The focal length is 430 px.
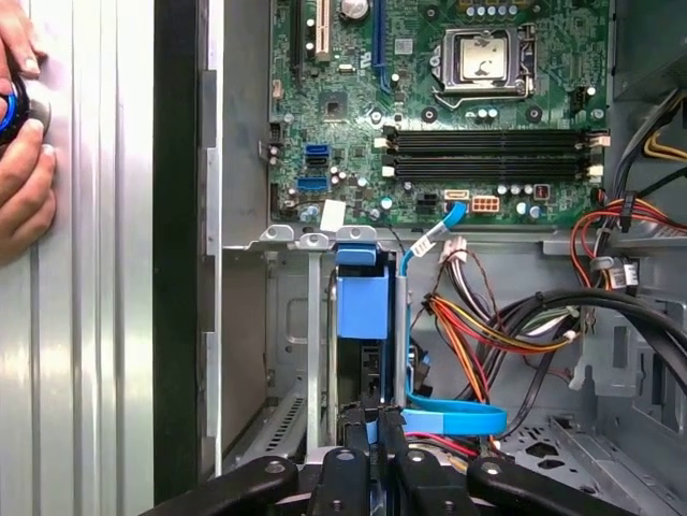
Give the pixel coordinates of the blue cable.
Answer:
[456, 417]

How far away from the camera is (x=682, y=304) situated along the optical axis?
0.730 ft

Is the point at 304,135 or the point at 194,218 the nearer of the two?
the point at 194,218

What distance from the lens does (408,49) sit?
0.315 meters

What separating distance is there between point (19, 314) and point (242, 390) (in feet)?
0.794

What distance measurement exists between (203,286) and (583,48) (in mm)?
312

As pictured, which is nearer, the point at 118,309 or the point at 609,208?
the point at 609,208

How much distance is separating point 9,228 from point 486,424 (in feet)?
1.254

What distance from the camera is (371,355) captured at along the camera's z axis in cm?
18.5

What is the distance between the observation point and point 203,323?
6.95 inches

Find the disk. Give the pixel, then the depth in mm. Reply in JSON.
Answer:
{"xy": [360, 324], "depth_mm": 181}

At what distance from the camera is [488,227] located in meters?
0.319

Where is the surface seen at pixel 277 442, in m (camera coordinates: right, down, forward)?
(-0.038, 0.104, 0.246)

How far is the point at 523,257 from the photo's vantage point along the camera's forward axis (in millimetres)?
320

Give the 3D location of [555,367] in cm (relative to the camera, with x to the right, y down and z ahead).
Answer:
(16.2, 7.9, 32.2)

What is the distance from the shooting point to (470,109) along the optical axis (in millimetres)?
312

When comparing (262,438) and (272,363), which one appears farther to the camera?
(272,363)

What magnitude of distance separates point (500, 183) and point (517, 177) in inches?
0.48

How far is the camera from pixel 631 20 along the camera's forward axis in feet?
0.964
